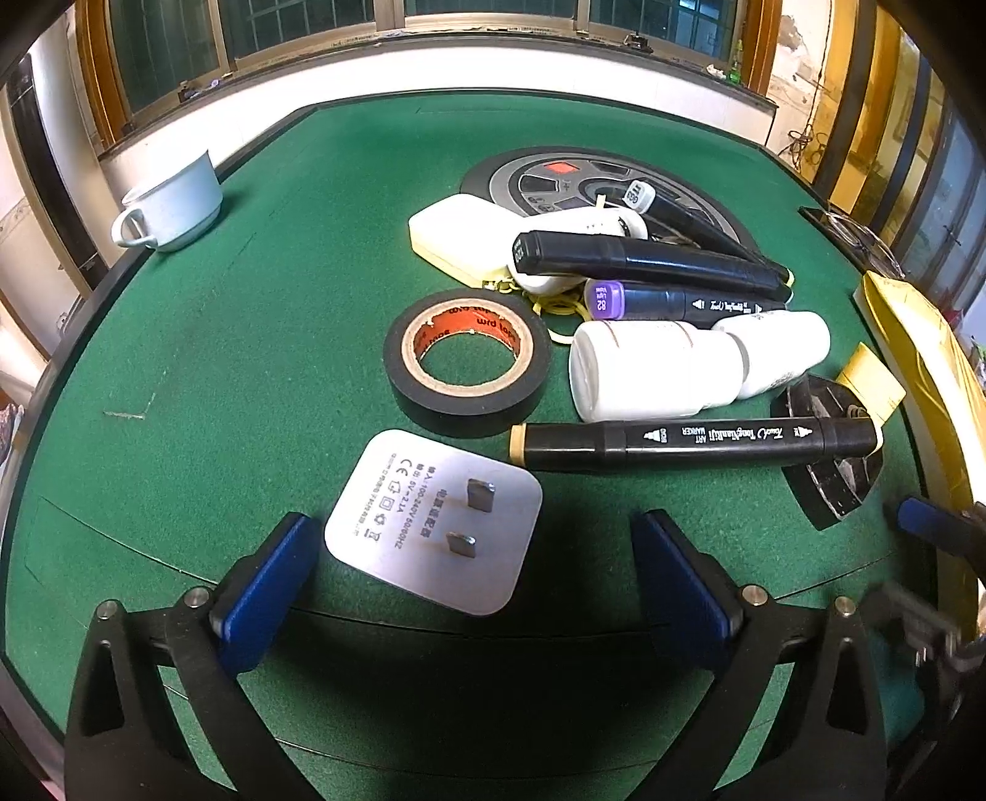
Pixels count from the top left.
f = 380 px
Seen from the wrist camera, is moving the black marker seen at (607, 299) toward the white cup seen at (186, 201) a move to the right or to the left?
=> left
is the black marker seen at (607, 299) closer to the camera than the white cup seen at (186, 201) or farther? one word please
=> closer
In camera-relative terms, what left/right, up/down and forward/back movement carries the black marker seen at (607, 299) to the position of the tape roll seen at (453, 410)?
=> 5.1 centimeters left, 3.7 centimeters down, 0.5 centimeters forward
Quick check: is the tape roll seen at (453, 410) narrow enough for fingers that open to 4 centimeters? True or false?
=> false
If the white cup seen at (186, 201) were slid to the tape roll seen at (453, 410), which way would it move in the image, down or up?
=> down
